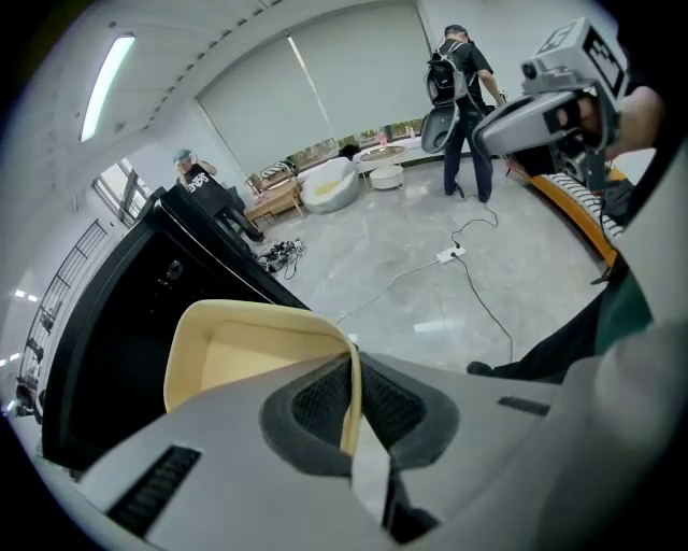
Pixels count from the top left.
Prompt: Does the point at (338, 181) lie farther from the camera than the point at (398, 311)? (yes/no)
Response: Yes

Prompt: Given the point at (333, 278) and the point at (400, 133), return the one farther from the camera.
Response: The point at (400, 133)

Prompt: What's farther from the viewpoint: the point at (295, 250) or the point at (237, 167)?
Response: The point at (237, 167)

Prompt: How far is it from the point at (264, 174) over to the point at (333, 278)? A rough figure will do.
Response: Around 210 centimeters

